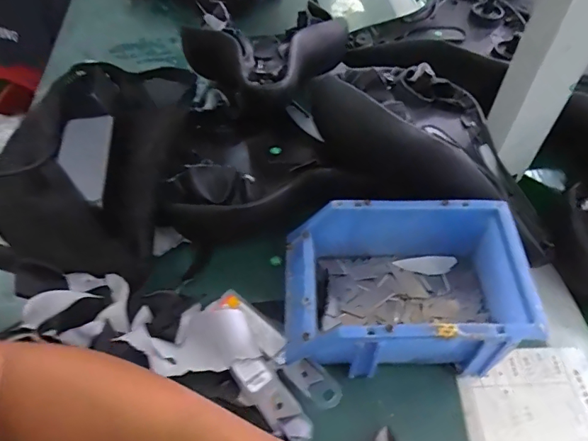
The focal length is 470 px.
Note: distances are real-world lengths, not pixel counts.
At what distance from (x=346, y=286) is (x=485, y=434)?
0.152 metres

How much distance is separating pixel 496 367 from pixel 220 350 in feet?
0.716

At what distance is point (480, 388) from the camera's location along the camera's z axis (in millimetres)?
362

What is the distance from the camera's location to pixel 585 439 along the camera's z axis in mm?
341

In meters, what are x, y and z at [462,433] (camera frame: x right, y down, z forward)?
(0.124, 0.157, 0.344)

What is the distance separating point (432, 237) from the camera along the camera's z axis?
41.1 cm

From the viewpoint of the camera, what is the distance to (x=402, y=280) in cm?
41.3

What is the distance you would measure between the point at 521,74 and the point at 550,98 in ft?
0.106

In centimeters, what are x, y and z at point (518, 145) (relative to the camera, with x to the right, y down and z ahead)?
(21.1, -7.0, 43.7)

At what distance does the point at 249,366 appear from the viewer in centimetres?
35.4

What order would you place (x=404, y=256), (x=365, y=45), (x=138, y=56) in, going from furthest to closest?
(x=138, y=56), (x=365, y=45), (x=404, y=256)

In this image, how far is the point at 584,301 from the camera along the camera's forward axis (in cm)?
42.4

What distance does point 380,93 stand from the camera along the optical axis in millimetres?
412

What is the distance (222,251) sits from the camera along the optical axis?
1.438 ft

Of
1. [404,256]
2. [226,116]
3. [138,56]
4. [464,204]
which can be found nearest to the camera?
[464,204]

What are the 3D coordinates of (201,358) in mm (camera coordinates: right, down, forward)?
(-72, 107, 361)

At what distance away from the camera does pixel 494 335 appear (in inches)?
12.20

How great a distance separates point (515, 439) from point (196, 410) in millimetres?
237

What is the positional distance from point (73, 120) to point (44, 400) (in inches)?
12.04

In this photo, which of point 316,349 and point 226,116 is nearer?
point 316,349

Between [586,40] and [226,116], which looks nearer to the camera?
[586,40]

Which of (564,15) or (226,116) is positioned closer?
(564,15)

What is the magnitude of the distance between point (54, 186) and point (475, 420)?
1.303 feet
